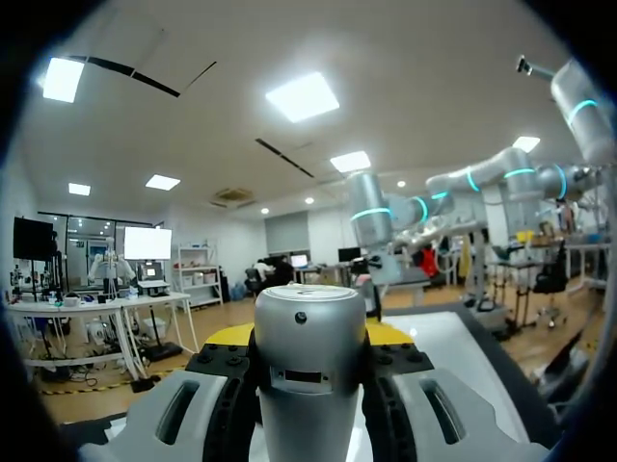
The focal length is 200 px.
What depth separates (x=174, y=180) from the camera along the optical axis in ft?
9.831

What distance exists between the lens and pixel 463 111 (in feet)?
5.657

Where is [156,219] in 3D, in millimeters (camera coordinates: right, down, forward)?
(-4185, -485, 4279)

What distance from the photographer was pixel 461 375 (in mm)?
255

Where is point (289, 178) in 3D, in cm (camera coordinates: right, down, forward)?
(-46.7, -117.9, 391.0)

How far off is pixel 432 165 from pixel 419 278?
117.23 inches

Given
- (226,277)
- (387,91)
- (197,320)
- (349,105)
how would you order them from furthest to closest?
(226,277), (197,320), (349,105), (387,91)

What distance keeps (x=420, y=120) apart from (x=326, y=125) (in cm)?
129.2

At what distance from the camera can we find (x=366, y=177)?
0.478m

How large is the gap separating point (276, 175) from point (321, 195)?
1469 mm

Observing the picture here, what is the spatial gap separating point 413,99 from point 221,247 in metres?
5.216

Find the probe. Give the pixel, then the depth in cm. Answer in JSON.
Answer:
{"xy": [309, 359], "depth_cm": 6.8}

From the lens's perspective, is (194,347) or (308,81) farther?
(194,347)

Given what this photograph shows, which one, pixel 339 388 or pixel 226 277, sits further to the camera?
pixel 226 277

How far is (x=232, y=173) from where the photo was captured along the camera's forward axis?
10.816 feet

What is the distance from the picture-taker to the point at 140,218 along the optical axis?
4.010 meters

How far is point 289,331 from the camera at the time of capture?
0.233 feet

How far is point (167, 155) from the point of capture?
2.217 m
